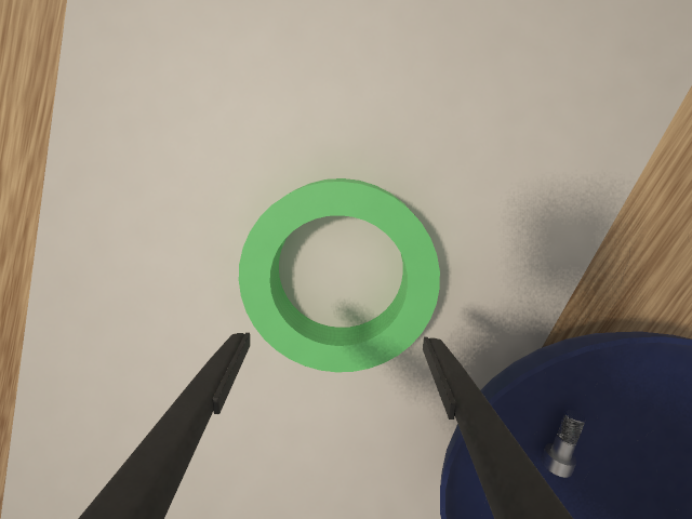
Say whether the spot at x=465, y=185 is located less than 100 millimeters from the camera that shot this. Return a boolean.
false
In this picture, how far from the camera is the bolt at pixel x=563, y=446, in millimeters?
238 millimeters
What's the distance between the spot at x=362, y=462 and the bowl at pixel x=616, y=434, in millimeters?
172 millimeters
